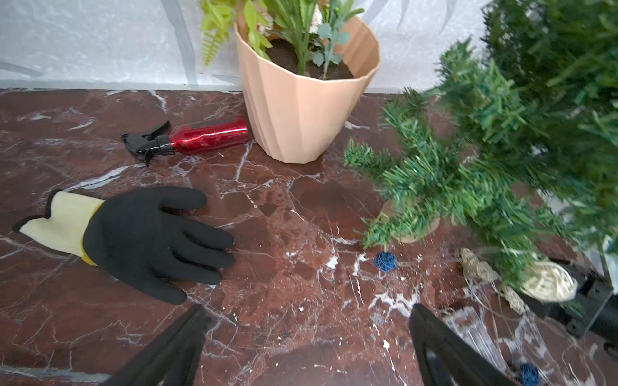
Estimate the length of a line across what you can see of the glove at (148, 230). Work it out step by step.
Actual size ≈ 23.1 cm
Opposite edges: (67, 192), (224, 267)
Apparent size = √((224 - 67)² + (267 - 192)²) = 174 px
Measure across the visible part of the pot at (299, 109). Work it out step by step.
Actual size ≈ 16.9 cm
Opposite edges: (244, 96), (366, 87)
Apparent size = √((366 - 244)² + (96 - 87)²) = 122 px
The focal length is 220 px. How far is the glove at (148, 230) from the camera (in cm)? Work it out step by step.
Depth = focal length × actual size / apparent size = 220 × 23.1 / 174 = 29.2 cm
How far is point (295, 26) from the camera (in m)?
0.258
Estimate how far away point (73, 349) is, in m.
0.233
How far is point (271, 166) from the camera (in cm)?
39.5
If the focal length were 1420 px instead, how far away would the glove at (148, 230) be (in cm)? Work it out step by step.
Depth = focal length × actual size / apparent size = 1420 × 23.1 / 174 = 188.5 cm
